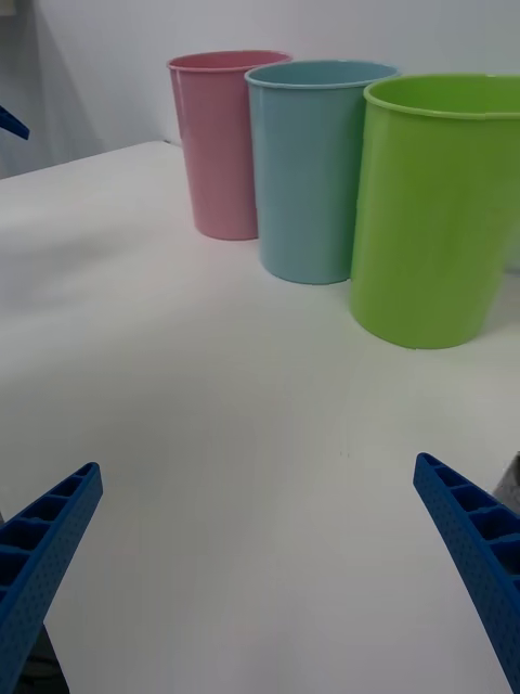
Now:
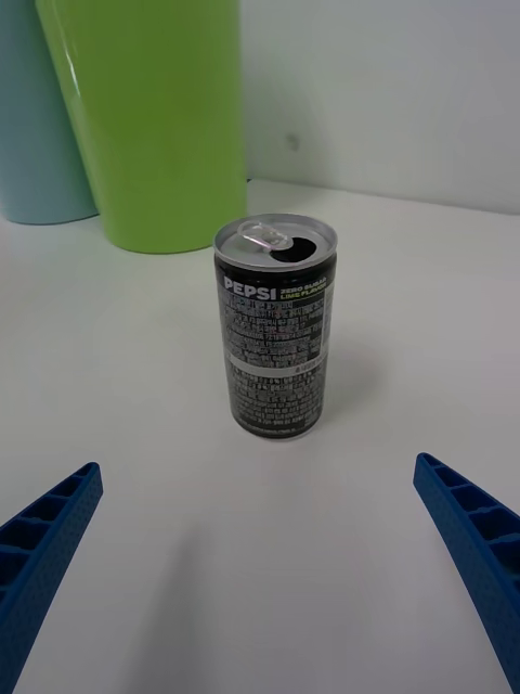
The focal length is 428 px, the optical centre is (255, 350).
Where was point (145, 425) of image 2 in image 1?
[395, 533]
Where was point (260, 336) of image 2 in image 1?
out of view
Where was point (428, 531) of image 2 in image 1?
out of view
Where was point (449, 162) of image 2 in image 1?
out of view
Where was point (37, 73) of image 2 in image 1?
[336, 174]
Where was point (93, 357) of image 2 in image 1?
[349, 447]
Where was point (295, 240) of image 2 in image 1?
out of view
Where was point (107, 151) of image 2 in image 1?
[387, 261]
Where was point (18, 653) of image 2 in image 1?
on the gripper
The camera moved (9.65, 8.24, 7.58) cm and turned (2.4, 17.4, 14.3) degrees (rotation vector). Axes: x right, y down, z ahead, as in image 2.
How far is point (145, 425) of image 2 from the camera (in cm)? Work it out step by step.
Same point in image 1: (395, 533)
Lens distortion: small
With the camera's turn undone = (395, 533) rotated by (-2.4, -17.4, -14.3) degrees = (303, 519)
Shift in x = 303 - 145 = 158 px
Pixels from centre = 303 - 255 = 48 px
Depth = (focal length · move right - pixels from centre · move ahead) / shift = (428 · 9.65 - 48 · 7.58) / 158 = (4130.2 - 363.84) / 158 = 3766.36 / 158 = 23.8 cm
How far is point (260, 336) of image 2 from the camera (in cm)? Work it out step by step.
Same point in image 1: out of view, so can't triangulate
Depth ≈ 17.9 cm
